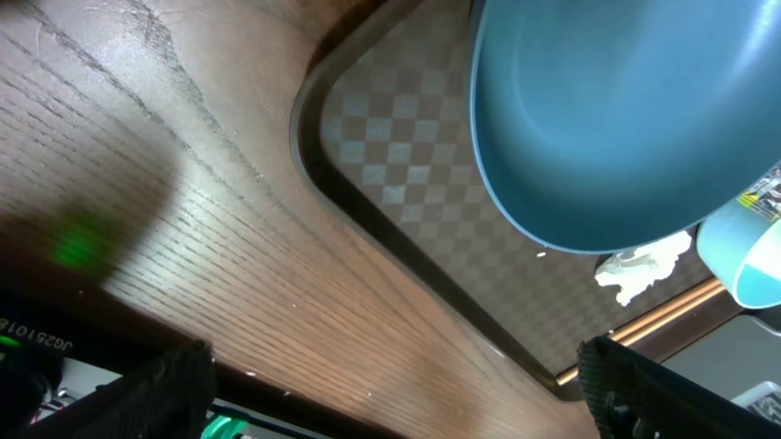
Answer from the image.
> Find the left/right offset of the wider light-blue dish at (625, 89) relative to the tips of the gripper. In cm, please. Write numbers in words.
right by thirteen centimetres
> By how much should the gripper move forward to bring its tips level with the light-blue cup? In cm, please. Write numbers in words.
fifteen centimetres
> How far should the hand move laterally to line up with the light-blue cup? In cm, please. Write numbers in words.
right by twenty-two centimetres
